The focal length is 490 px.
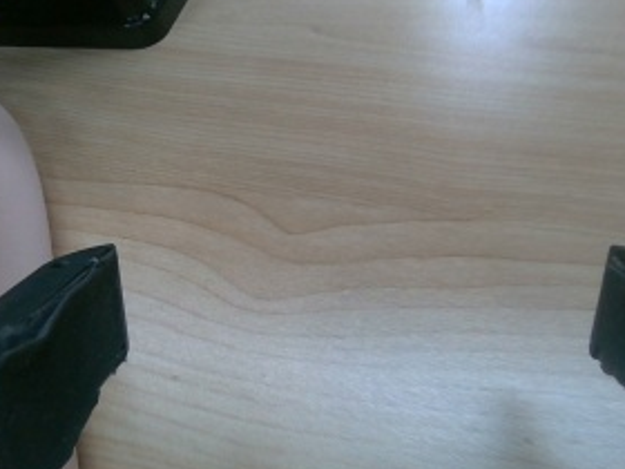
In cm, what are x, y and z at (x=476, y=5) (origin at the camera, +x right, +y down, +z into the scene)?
(7.3, -10.2, 21.5)

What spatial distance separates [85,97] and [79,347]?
17.4 centimetres

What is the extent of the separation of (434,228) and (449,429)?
61mm

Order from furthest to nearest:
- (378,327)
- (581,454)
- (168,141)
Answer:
(168,141) > (378,327) > (581,454)

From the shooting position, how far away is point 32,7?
0.794 ft

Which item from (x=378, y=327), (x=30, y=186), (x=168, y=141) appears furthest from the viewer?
(x=168, y=141)

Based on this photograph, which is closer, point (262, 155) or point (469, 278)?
point (469, 278)

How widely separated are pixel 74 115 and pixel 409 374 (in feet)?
0.578

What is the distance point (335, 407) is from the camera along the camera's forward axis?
131 millimetres

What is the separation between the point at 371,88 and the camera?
19.6 cm

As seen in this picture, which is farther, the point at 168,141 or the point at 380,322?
the point at 168,141

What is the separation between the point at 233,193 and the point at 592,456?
132 millimetres

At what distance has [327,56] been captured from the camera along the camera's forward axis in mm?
209

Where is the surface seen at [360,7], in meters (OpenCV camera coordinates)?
(0.022, -0.106, 0.226)

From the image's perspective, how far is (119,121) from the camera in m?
0.204

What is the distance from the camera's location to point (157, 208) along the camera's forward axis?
17.6 centimetres

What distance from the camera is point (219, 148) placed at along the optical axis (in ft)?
0.616

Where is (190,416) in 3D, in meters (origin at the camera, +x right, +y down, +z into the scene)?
(-0.034, 0.050, 0.135)

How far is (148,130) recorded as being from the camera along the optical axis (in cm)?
19.9

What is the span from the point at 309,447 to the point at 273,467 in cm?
1.0

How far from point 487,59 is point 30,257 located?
185 millimetres

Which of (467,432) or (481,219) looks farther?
(481,219)

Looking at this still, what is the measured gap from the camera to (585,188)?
0.158m
